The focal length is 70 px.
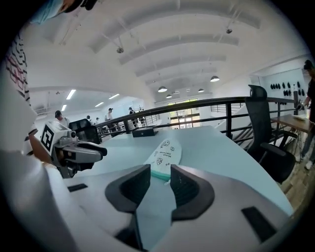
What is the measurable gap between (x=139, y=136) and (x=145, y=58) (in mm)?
4030

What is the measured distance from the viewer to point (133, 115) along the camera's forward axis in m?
0.963

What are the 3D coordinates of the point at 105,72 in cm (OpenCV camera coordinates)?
(-231.3, -240.4, 240.1)

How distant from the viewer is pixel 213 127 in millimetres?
598

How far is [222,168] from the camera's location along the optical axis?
0.192 metres

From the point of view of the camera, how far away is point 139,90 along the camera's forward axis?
4.681 meters

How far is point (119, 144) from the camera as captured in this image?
628 millimetres

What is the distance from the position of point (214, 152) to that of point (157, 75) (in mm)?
5228

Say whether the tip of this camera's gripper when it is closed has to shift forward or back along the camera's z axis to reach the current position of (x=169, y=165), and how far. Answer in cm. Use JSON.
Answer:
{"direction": "forward", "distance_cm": 14.2}

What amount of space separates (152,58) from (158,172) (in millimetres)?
4428

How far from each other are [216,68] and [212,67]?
364mm

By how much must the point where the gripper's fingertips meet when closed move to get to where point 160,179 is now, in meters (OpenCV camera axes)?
(0.014, 0.122, 0.115)

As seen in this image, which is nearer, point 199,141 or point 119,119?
point 199,141

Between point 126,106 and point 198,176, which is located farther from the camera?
point 126,106

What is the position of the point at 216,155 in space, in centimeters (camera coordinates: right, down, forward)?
(24.9, 12.3, 26.6)

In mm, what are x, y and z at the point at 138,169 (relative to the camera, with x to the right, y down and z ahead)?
(-26, 54, 87)

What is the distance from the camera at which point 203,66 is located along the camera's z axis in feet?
11.084

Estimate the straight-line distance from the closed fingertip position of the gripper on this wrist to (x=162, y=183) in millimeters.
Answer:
161

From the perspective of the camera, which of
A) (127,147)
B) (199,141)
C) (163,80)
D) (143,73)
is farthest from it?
(163,80)

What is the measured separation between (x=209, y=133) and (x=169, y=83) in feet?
18.683

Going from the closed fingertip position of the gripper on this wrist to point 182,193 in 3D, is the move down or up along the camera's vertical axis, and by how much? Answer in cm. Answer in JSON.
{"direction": "down", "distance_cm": 3.0}

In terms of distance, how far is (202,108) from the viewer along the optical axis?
6.208 meters

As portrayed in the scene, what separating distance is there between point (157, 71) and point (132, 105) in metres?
2.961

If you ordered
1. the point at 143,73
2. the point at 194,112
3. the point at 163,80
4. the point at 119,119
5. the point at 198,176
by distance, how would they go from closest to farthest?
the point at 198,176 < the point at 119,119 < the point at 143,73 < the point at 163,80 < the point at 194,112

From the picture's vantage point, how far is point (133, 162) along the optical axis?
1.119 ft

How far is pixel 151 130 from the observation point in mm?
706

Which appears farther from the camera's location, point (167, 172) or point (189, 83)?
point (189, 83)
